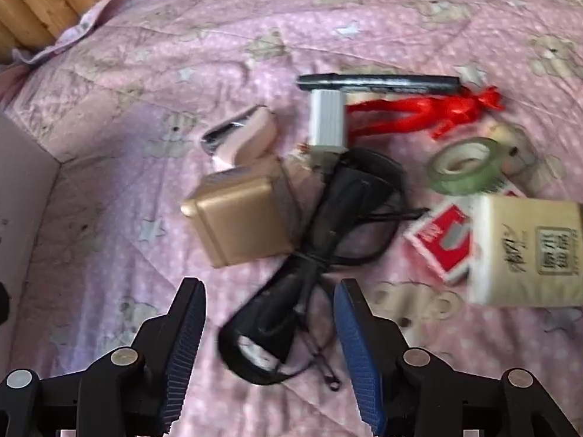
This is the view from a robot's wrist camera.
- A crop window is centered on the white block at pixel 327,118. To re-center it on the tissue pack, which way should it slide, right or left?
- Right.
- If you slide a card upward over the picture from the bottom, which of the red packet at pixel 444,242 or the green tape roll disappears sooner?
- The red packet.
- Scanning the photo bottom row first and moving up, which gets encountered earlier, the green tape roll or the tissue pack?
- The tissue pack.
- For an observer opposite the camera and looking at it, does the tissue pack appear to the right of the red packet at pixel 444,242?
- No.
